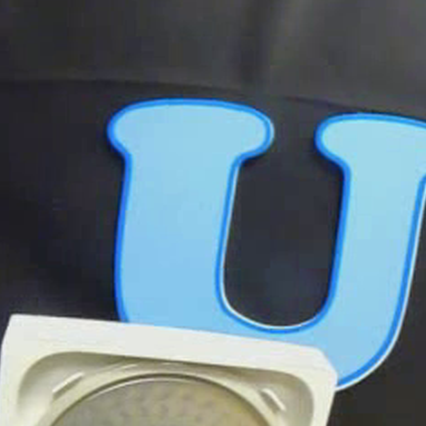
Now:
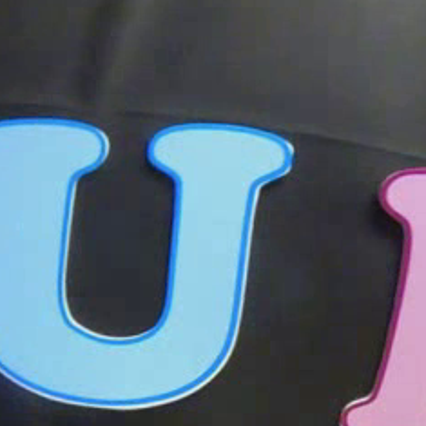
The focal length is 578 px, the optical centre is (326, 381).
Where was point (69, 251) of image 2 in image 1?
[229, 236]
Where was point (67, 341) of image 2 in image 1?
[223, 328]
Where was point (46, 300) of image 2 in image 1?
[202, 285]
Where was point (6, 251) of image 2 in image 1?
[159, 233]
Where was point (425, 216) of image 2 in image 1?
out of view
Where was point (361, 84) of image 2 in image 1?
out of view
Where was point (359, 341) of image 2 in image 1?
out of view
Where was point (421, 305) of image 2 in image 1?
out of view
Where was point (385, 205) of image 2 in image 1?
out of view
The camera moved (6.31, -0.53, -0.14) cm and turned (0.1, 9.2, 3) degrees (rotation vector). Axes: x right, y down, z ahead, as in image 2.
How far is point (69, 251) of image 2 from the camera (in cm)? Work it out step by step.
In image 1: (229, 236)
Lens distortion: too large to triangulate
Depth by eye ≈ 50.1 cm
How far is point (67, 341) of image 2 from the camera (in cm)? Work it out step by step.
In image 1: (223, 328)
Lens distortion: too large to triangulate
Depth by eye ≈ 52.0 cm
